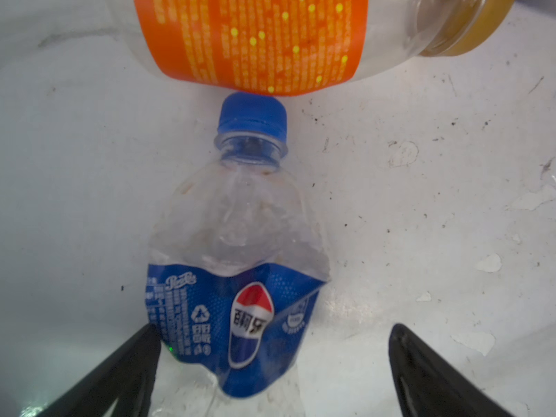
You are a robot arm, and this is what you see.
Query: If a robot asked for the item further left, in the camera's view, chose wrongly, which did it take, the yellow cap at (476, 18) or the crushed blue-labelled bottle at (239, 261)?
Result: the yellow cap
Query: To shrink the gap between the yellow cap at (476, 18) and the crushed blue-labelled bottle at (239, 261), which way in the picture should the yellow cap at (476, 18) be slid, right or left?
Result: left
